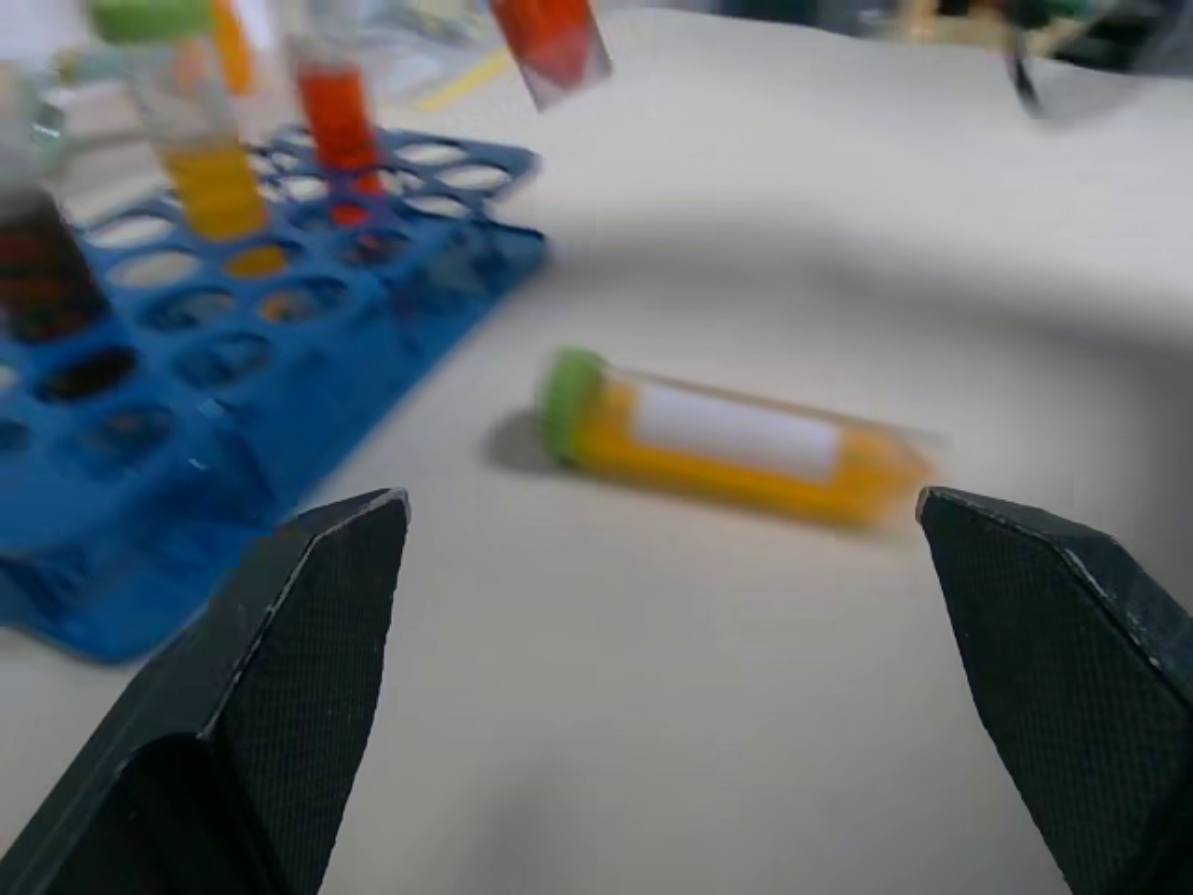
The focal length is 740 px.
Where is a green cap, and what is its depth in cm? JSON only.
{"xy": [578, 371], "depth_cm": 22.0}
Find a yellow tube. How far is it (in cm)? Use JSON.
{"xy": [647, 429], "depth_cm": 21.3}
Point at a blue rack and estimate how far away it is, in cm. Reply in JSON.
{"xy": [233, 386], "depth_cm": 19.7}
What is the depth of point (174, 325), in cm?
23.3
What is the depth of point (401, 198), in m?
0.29
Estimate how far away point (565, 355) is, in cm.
22.4
